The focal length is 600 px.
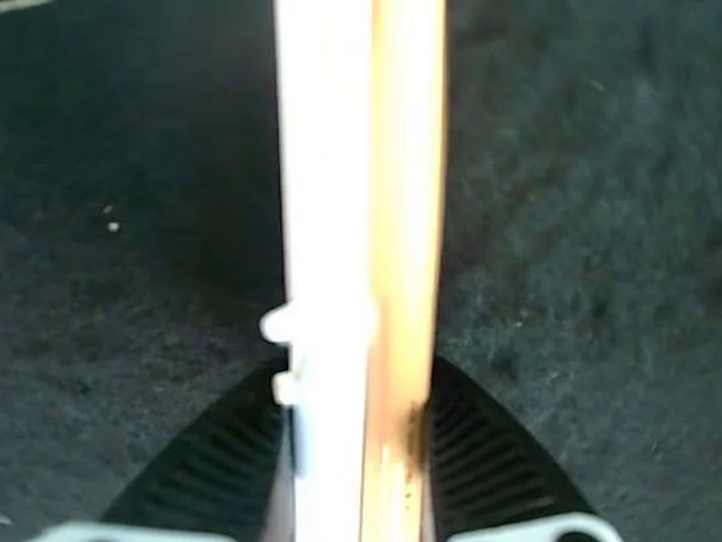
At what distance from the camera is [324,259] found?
4.04 inches

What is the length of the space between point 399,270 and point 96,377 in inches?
3.07

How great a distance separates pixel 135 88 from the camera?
0.112 metres

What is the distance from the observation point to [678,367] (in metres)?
0.142

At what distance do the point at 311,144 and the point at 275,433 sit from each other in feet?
0.163

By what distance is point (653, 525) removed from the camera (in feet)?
0.539

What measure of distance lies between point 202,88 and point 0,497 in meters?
0.116

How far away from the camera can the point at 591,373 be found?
0.143m

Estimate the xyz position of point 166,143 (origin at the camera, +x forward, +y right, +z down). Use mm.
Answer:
(116, -37, -24)

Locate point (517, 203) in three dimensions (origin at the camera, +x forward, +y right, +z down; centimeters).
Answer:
(12.5, 3.3, -1.4)

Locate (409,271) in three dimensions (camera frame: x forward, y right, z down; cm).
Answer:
(10.9, 0.9, 0.0)

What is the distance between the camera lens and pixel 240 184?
0.393 feet

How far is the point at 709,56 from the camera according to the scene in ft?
0.362

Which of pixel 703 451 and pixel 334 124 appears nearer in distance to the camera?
pixel 334 124

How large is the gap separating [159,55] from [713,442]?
6.19 inches

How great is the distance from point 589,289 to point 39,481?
0.141 m

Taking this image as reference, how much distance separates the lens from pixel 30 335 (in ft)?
0.448

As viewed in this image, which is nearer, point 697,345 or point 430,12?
point 430,12

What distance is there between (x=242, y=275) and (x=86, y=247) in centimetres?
3.1

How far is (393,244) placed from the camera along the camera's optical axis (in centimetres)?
10.7
